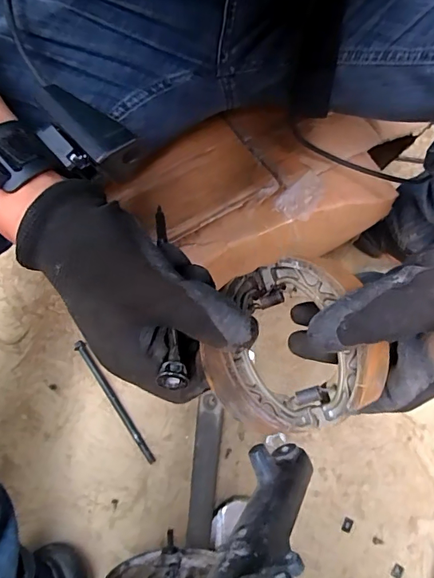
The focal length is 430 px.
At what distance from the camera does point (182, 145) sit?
0.44 m

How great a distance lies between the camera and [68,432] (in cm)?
57.6

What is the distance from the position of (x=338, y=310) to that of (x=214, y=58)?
0.25 metres

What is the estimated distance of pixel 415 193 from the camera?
49.5 cm

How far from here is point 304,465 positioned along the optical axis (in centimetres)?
33.5

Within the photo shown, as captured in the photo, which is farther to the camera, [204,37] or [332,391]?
[204,37]

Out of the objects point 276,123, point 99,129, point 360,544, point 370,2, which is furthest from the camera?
point 360,544

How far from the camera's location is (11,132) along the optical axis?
23.4 cm

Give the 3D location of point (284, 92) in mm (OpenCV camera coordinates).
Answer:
(59, -170, 374)

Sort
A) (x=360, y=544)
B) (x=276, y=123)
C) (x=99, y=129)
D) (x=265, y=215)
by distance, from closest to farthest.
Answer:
(x=99, y=129), (x=265, y=215), (x=276, y=123), (x=360, y=544)

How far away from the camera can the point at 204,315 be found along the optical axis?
0.21 meters

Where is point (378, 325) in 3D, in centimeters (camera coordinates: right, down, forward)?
(7.1, 1.6, 19.0)

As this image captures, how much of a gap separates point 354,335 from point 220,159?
0.966 feet

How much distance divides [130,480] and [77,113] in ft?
1.54

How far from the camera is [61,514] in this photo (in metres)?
0.55

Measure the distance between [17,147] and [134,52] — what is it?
0.15m

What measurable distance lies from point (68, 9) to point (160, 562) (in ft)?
1.67

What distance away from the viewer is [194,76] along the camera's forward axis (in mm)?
354

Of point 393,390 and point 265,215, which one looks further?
point 265,215

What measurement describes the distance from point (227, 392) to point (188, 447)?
1.245 ft

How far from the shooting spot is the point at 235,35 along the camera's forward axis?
1.077 feet

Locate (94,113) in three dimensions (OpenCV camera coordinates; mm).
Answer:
(-76, -109, 268)
